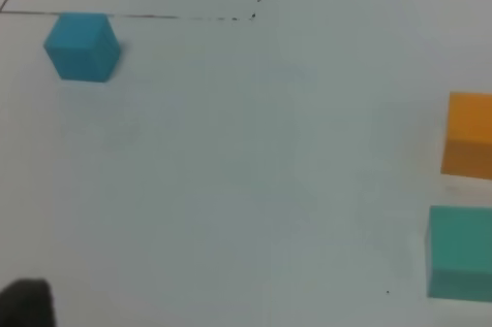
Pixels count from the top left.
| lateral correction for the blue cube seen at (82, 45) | left |
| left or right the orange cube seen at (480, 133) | right |
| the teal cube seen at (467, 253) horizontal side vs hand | right |
